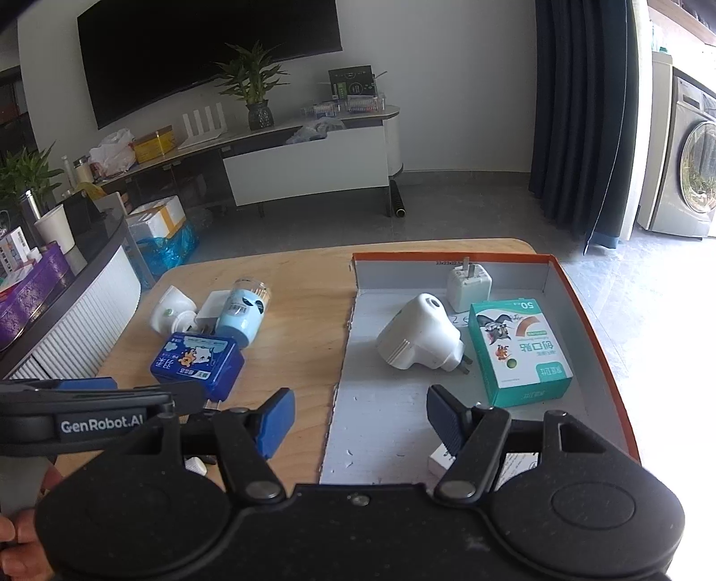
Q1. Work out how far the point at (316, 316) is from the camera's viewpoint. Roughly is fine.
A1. 361 millimetres

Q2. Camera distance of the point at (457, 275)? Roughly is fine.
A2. 314 millimetres

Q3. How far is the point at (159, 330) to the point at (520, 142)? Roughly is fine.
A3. 1693 millimetres

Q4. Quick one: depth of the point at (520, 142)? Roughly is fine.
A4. 1361 millimetres

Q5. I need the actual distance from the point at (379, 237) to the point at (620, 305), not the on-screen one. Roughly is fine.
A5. 890 millimetres

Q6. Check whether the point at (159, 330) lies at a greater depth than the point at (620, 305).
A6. no

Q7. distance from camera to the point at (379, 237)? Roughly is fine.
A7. 1226 millimetres

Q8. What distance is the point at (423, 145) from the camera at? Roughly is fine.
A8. 1439 millimetres

